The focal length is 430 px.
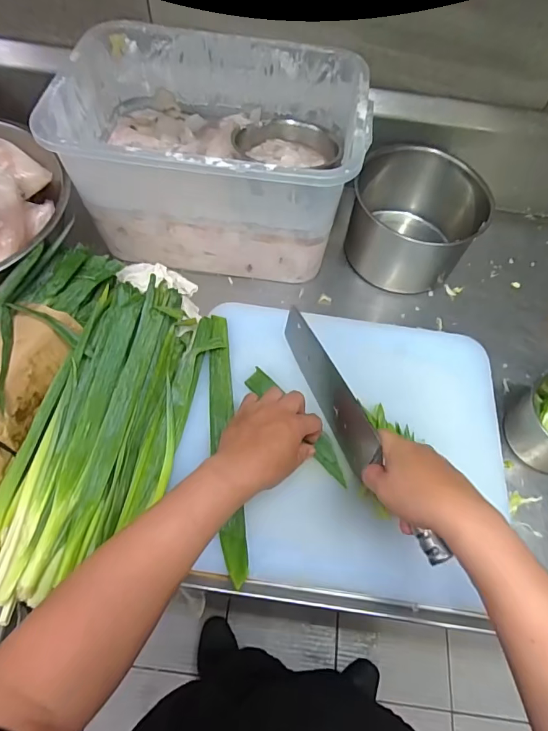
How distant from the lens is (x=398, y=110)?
70.1 centimetres

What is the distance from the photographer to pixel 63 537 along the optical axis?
429 mm

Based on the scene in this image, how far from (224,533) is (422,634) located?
3.157ft

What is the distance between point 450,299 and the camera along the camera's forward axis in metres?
0.69

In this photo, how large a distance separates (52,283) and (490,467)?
0.58m

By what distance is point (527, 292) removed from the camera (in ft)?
2.30

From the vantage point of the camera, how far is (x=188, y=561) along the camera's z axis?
14.20 inches

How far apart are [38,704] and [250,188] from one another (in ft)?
1.66

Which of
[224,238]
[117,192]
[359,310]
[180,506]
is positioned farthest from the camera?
[359,310]

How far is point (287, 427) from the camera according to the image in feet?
1.45

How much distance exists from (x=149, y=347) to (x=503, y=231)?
0.64m

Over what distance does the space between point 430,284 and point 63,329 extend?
1.756ft

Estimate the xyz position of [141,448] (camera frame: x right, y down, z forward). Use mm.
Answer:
(-151, 94, 492)

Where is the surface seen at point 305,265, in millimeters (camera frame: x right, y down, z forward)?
(46, -148, 635)

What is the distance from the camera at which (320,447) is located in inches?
20.23

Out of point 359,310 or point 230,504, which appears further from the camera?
point 359,310

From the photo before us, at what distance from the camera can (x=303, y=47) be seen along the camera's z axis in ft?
2.01

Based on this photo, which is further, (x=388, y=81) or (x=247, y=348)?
(x=388, y=81)

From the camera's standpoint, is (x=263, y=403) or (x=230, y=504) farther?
(x=263, y=403)

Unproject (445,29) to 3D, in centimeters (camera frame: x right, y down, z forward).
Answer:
(24.8, -48.7, 62.6)

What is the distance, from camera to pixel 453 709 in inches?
42.49

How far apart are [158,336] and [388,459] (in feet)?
1.00

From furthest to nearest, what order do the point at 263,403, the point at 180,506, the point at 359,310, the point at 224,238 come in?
1. the point at 359,310
2. the point at 224,238
3. the point at 263,403
4. the point at 180,506
